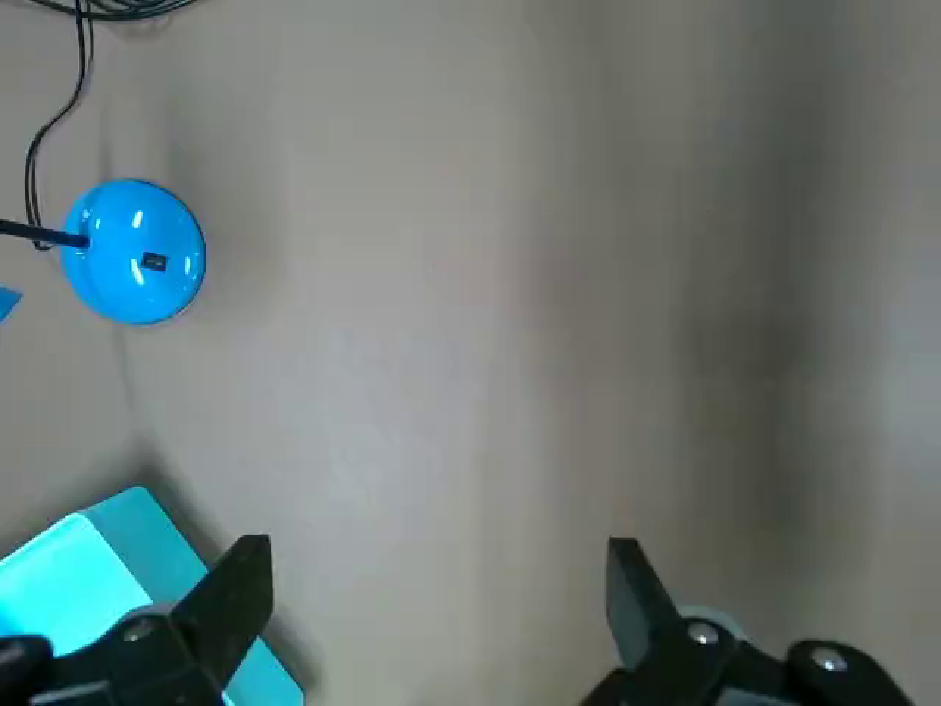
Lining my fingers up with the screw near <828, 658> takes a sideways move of 6.5 cm right.
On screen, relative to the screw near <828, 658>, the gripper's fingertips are higher.
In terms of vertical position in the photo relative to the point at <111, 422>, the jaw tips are further down.
